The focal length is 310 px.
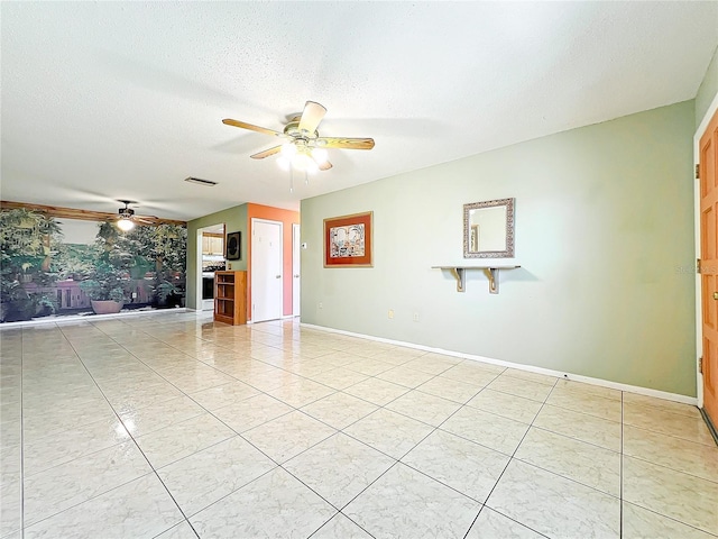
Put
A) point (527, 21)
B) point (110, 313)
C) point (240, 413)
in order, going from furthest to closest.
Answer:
point (110, 313)
point (240, 413)
point (527, 21)

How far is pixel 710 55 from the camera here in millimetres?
1901

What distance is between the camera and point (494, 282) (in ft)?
10.9

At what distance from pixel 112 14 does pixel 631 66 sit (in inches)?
122

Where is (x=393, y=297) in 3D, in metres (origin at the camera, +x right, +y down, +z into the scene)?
(0.48, 0.39, 4.33)

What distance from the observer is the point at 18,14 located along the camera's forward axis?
1572 mm

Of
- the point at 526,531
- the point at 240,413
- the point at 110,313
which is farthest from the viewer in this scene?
the point at 110,313

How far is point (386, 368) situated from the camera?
3256mm

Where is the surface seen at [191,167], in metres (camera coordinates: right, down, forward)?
(-2.19, -1.33, 3.99)

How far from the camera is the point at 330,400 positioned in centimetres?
245

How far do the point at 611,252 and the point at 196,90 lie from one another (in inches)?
144

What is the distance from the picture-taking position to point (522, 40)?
1.77m

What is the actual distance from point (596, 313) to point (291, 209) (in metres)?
5.64

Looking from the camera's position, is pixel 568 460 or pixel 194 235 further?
pixel 194 235

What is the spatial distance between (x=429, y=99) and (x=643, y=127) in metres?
1.85

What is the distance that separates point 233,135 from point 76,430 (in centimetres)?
265

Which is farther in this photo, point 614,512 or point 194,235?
point 194,235

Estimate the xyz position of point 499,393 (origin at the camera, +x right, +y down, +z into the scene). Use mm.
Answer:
(1188, 1046, 2580)

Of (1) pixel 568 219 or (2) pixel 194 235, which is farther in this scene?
(2) pixel 194 235

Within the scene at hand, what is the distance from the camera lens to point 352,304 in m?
4.88

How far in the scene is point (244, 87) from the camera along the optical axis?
86.9 inches

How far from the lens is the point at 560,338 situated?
9.65ft

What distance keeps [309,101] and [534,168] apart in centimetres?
233
